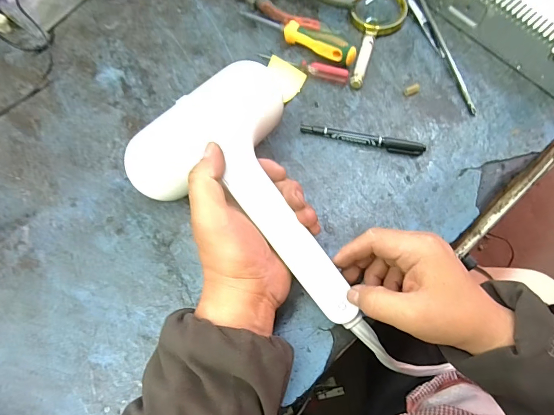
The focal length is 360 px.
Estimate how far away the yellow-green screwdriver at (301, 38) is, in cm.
42.3
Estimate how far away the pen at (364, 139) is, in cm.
39.8
